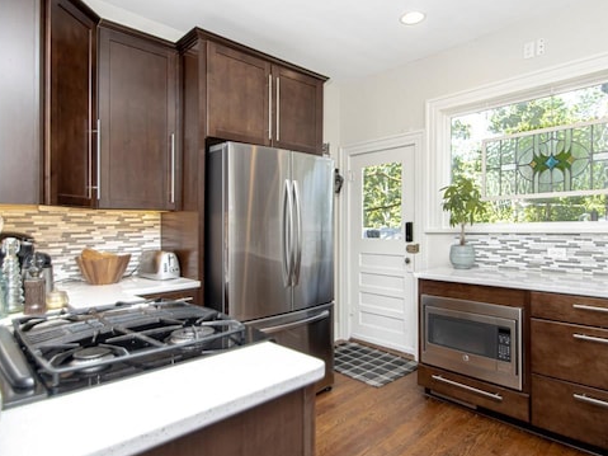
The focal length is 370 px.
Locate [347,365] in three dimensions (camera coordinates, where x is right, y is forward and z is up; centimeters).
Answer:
(39, 327, -120)

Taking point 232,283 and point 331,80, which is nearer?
point 232,283

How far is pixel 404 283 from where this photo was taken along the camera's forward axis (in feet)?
11.3

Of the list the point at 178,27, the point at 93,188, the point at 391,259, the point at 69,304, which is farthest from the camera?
the point at 391,259

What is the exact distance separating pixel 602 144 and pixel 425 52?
5.05 feet

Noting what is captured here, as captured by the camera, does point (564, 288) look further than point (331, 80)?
No

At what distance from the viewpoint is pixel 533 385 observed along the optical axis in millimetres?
2071

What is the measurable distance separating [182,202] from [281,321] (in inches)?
40.6

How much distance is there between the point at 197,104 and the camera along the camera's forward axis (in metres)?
2.40

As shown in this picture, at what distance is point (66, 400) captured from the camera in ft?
2.16

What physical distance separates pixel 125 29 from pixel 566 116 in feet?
9.82

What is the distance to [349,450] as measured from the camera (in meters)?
2.05

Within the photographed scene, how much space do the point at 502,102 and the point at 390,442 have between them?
2562 mm

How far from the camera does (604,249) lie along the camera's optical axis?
2299 mm

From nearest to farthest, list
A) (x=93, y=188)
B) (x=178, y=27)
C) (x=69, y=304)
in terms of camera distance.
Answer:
(x=69, y=304)
(x=93, y=188)
(x=178, y=27)

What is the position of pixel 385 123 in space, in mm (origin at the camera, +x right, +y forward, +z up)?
(793, 3585, 1006)

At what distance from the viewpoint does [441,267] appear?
9.98ft

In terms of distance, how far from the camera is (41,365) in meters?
0.76

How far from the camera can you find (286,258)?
2537 mm

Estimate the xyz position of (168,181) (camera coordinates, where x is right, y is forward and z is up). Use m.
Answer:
(-0.89, 2.54, 0.31)

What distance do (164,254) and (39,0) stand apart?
144cm

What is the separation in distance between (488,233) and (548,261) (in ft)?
1.52

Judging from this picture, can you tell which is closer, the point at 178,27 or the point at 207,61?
the point at 207,61
